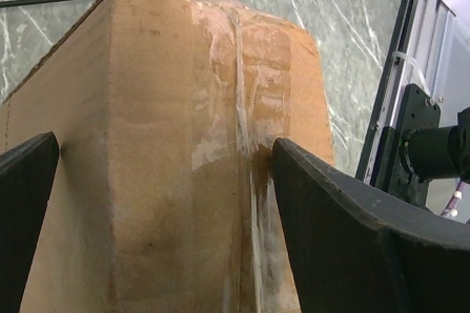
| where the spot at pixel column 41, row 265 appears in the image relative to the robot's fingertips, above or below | below |
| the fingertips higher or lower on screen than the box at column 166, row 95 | lower |
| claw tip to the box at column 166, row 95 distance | 0.03 m |
